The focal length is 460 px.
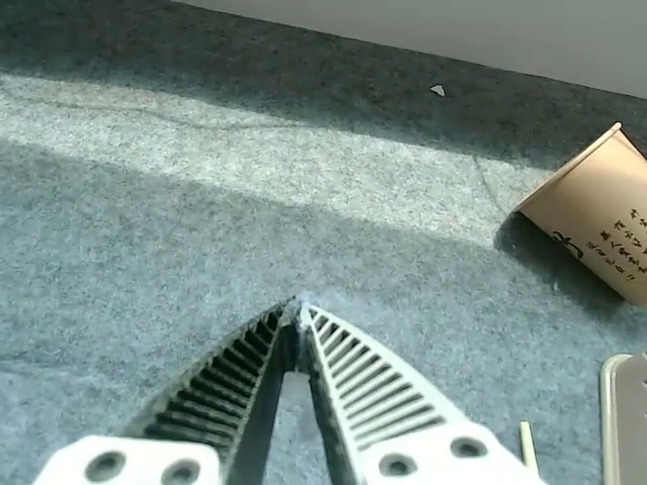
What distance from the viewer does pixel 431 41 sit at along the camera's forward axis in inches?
14.28

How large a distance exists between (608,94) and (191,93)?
0.329 m

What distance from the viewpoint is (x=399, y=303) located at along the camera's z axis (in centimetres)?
25.0

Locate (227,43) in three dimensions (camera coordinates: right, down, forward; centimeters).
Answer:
(-7.1, -14.7, 33.9)

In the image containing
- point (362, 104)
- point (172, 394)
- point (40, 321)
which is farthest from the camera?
point (362, 104)

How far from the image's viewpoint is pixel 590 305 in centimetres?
26.8

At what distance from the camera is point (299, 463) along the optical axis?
0.664 ft

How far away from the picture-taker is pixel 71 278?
0.759 feet

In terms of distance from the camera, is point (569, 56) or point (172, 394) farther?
point (569, 56)

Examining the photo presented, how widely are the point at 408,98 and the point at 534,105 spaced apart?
0.101 meters

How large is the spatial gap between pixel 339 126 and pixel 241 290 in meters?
0.139

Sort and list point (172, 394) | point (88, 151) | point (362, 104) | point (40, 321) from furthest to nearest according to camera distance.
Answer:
point (362, 104)
point (88, 151)
point (40, 321)
point (172, 394)

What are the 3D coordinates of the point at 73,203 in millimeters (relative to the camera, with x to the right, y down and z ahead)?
(-139, -22, 254)

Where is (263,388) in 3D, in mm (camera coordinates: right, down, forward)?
(-14, 33, 103)

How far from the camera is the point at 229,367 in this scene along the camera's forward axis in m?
0.102

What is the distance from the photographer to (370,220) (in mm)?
276

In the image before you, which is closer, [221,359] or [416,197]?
[221,359]

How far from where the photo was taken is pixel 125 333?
220 millimetres

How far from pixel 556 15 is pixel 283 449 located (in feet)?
1.132

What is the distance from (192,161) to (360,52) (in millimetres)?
167

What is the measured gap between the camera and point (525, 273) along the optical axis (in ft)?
0.895

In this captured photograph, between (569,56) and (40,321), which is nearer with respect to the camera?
(40,321)
